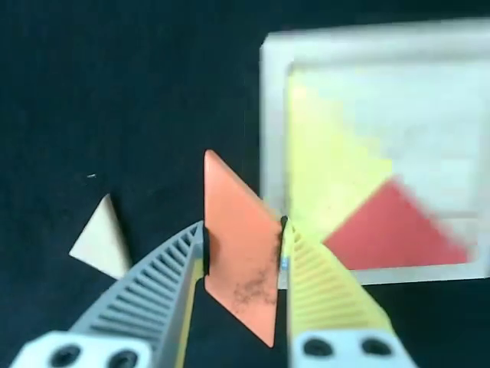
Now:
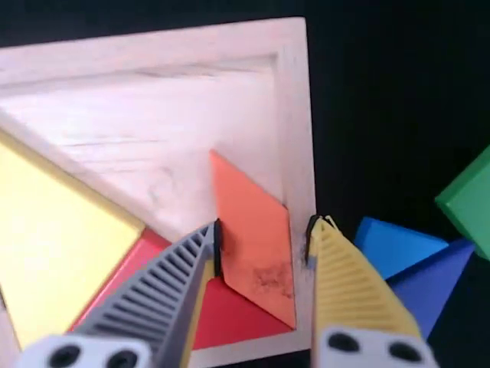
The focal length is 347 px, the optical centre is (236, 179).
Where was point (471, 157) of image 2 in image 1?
out of view
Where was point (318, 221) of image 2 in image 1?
on the gripper
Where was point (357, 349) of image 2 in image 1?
on the gripper
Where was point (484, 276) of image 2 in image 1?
out of view
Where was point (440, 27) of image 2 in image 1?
out of view
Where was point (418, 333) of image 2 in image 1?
on the gripper
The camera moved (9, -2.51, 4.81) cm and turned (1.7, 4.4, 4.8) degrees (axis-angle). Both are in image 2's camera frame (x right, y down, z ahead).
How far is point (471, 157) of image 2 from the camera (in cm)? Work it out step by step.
Same point in image 1: out of view, so can't triangulate
Depth by eye ≈ 13.7 cm
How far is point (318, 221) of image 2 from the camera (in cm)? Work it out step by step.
Same point in image 1: it moves with the camera, so can't triangulate
Depth by eye ≈ 11.9 cm
